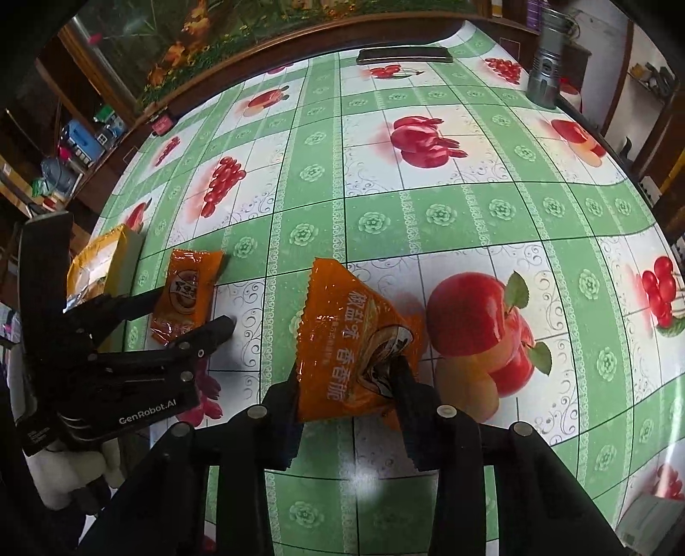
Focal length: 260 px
[request] Is the point at (515, 216) less than 34 cm from the camera?
[reply] Yes.
[request] I want the one farther from the camera, the point at (523, 366) or the point at (271, 266).
[reply] the point at (271, 266)
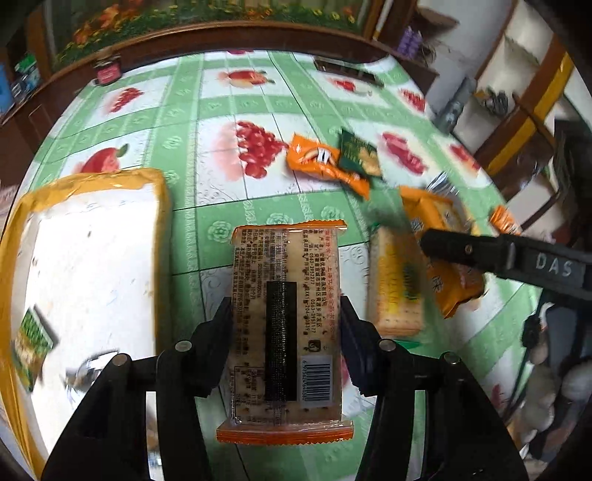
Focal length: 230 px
[request] Is the point at (166, 206) less than 20 cm from the camera?
[reply] Yes.
[request] I want the one farther from the camera, the point at (382, 291) or the point at (324, 126).
[reply] the point at (324, 126)
